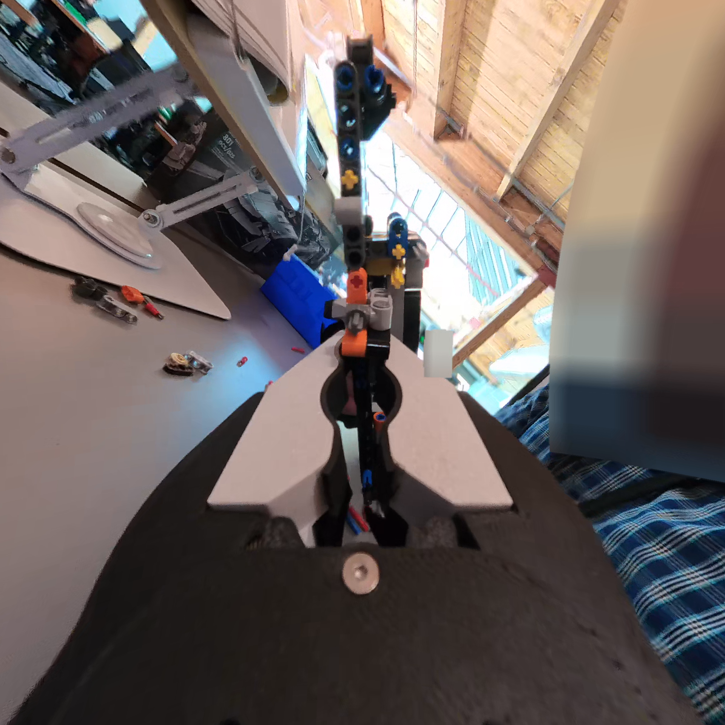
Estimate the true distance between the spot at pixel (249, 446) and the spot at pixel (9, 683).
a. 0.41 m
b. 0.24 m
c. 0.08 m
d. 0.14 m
c.
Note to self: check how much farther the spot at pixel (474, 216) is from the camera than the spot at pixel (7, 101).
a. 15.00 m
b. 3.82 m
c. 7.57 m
b.
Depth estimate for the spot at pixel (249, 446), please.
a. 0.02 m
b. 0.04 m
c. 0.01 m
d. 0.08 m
d.
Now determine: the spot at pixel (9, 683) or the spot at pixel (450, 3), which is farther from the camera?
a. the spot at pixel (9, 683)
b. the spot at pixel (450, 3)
b.
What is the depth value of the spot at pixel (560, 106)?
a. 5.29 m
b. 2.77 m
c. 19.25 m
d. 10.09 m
b.
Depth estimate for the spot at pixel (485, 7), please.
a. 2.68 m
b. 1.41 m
a.
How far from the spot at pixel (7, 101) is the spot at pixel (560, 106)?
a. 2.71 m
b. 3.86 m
b.
